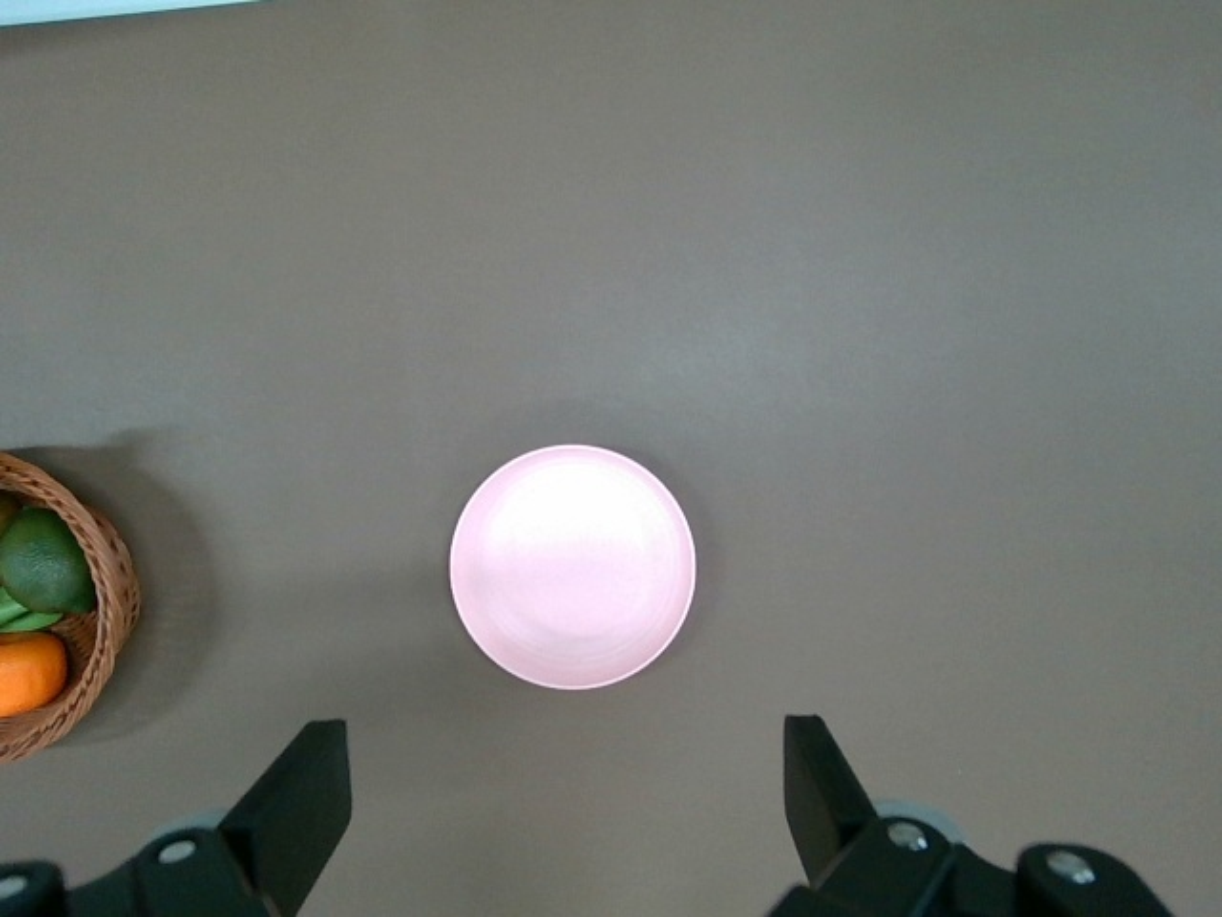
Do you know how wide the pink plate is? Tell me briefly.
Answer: Maybe 19.7 centimeters.
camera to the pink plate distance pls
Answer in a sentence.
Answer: I'd estimate 60.9 centimeters.
